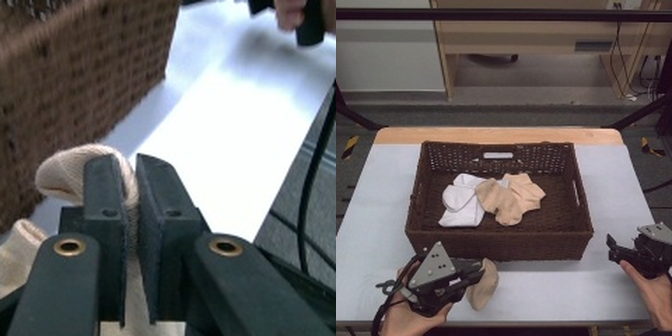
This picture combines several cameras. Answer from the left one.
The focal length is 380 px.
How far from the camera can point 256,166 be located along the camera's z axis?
0.319m

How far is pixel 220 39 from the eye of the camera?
1.411 ft

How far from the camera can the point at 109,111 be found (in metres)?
0.283

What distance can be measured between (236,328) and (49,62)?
16.1cm

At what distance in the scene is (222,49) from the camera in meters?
0.417

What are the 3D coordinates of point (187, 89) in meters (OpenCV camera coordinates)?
(0.016, -0.073, 0.364)

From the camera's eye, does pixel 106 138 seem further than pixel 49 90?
Yes

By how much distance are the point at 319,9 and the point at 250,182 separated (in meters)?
0.179

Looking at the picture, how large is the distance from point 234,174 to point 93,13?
166 millimetres

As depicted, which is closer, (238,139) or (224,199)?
(224,199)

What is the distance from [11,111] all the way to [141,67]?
143 millimetres

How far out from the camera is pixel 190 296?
0.260ft

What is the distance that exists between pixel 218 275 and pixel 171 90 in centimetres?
30.5

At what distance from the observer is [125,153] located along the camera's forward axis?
297 mm

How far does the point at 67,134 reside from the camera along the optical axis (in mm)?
237

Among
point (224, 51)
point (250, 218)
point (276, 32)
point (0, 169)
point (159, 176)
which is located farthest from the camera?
point (276, 32)

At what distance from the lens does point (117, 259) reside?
0.257 ft

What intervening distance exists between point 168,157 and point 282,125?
0.114m

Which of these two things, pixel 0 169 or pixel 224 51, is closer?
pixel 0 169

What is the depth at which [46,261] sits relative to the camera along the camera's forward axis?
0.064 metres

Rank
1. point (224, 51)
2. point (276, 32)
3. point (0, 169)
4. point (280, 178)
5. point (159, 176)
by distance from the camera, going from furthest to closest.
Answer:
point (276, 32)
point (224, 51)
point (280, 178)
point (0, 169)
point (159, 176)

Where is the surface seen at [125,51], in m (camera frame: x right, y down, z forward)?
(-0.029, -0.079, 0.257)

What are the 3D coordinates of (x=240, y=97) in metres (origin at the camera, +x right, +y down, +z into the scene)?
(0.063, -0.065, 0.371)
